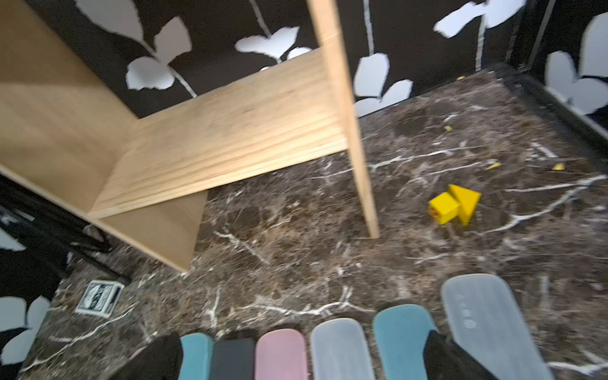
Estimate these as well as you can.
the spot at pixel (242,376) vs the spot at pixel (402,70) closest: The spot at pixel (242,376)
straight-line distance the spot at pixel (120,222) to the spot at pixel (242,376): 29 cm
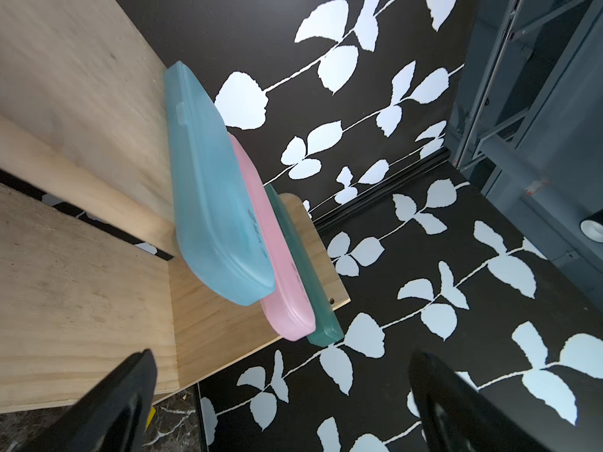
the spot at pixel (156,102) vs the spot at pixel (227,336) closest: The spot at pixel (156,102)
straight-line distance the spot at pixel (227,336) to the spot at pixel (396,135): 60 cm
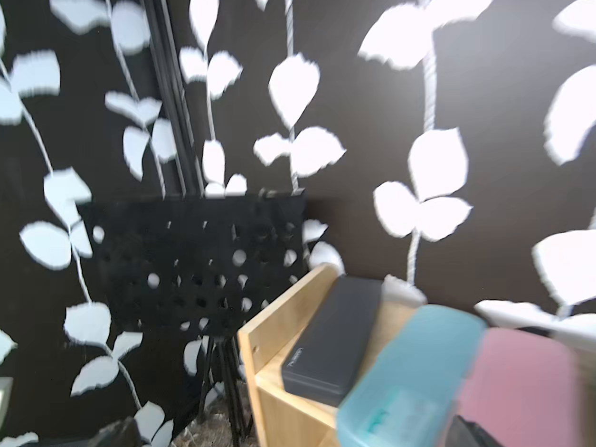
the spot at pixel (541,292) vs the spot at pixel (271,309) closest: The spot at pixel (271,309)
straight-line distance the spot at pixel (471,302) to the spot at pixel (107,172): 69 cm
